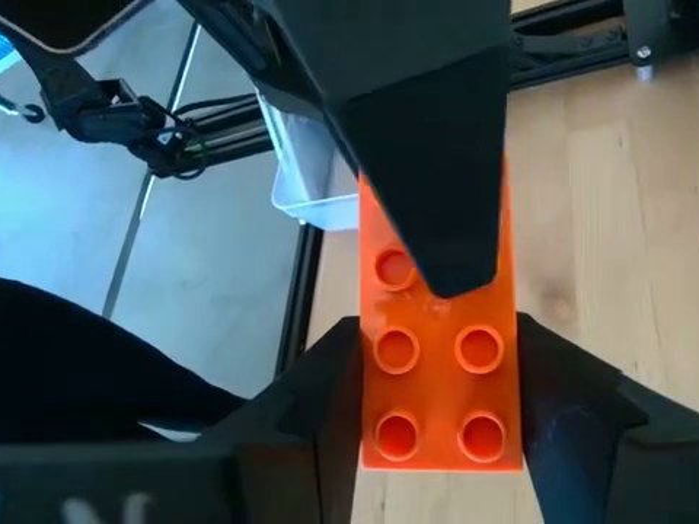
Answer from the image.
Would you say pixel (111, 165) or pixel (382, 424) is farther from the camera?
pixel (111, 165)
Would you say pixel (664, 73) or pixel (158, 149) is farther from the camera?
pixel (158, 149)
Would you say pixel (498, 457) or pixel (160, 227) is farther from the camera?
pixel (160, 227)
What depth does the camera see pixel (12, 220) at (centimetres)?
285.3 cm
